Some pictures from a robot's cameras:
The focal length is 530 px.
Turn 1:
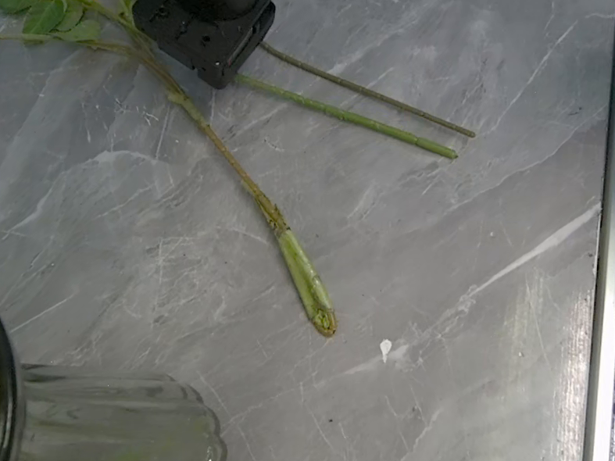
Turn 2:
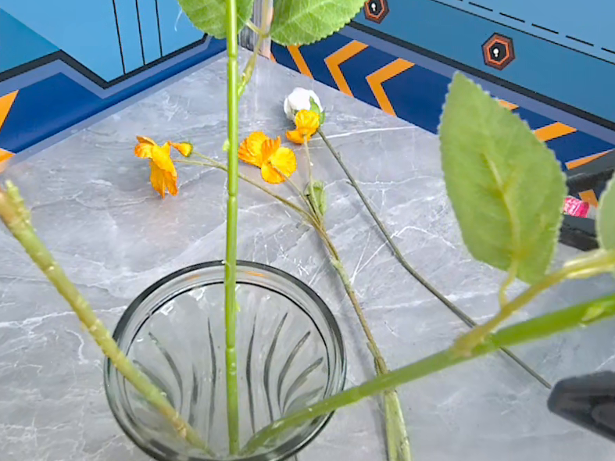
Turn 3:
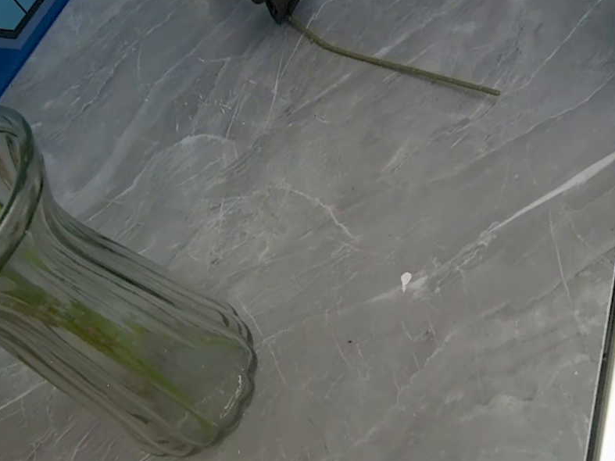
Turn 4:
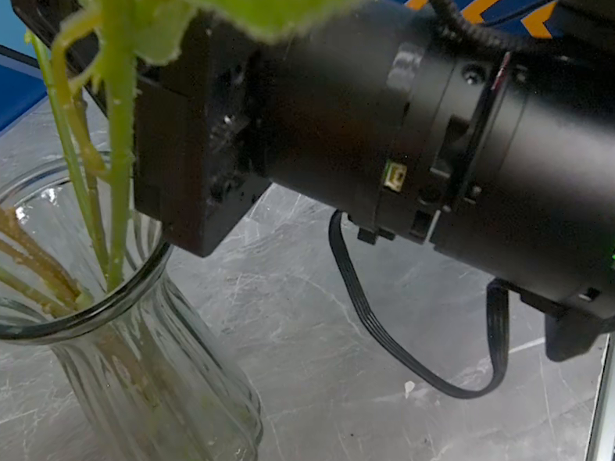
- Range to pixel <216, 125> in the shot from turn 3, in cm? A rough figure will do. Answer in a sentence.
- The range from the camera to pixel <216, 125> in the shot from turn 3 is 51 centimeters.
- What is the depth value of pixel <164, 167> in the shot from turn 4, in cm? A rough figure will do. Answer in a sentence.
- Looking through the camera, pixel <164, 167> in the shot from turn 4 is about 13 centimeters away.
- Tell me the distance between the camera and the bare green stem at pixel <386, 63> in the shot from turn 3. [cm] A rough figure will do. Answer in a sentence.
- The bare green stem at pixel <386, 63> in the shot from turn 3 sits 47 centimeters from the camera.
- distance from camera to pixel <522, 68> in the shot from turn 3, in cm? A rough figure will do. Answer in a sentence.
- Pixel <522, 68> in the shot from turn 3 has a depth from the camera of 42 centimeters.
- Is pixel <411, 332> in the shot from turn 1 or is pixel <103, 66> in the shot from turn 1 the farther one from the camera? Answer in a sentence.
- When pixel <411, 332> in the shot from turn 1 and pixel <103, 66> in the shot from turn 1 are compared by camera distance, the farther is pixel <103, 66> in the shot from turn 1.
